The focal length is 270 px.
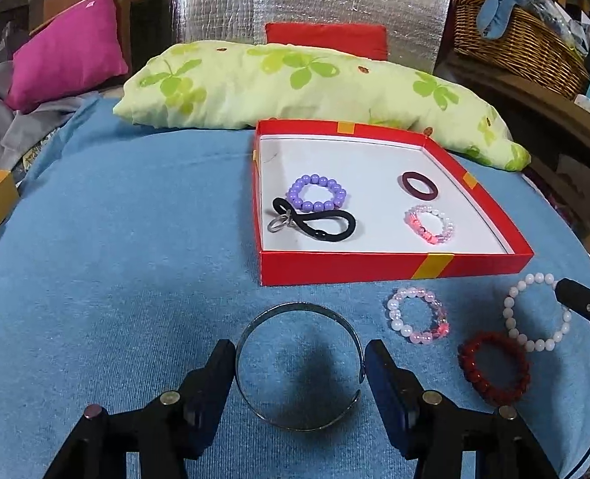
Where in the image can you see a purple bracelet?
[318,192]

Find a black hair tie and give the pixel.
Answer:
[320, 225]

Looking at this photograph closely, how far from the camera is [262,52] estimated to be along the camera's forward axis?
0.38 m

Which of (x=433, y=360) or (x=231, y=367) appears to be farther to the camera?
(x=433, y=360)

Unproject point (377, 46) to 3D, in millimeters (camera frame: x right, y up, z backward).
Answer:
(276, 684, -744)

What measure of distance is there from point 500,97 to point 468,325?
1.14m

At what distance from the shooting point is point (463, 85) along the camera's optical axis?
2.761ft

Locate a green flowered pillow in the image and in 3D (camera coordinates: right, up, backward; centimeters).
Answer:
[298,89], at (0.4, 22.8, -36.9)

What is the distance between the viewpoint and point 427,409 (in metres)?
0.06

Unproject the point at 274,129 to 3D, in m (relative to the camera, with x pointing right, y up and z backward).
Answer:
(-0.028, 0.156, -0.365)

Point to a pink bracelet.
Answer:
(428, 223)

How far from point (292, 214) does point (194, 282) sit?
9.1 cm

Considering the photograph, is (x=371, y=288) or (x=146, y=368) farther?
(x=371, y=288)

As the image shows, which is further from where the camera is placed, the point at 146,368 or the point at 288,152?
the point at 288,152

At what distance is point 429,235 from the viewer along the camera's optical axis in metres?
0.23

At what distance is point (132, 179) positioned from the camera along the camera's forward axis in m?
0.29

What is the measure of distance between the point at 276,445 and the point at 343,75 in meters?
0.45

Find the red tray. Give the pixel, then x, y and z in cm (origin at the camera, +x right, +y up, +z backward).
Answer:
(387, 273), at (6.5, -2.3, -18.4)

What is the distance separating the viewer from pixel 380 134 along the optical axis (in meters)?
0.38

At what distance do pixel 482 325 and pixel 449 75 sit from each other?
112.0 cm

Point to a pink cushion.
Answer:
[66,53]

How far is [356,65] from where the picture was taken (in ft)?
1.23

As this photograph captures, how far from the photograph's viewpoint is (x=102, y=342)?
140 mm
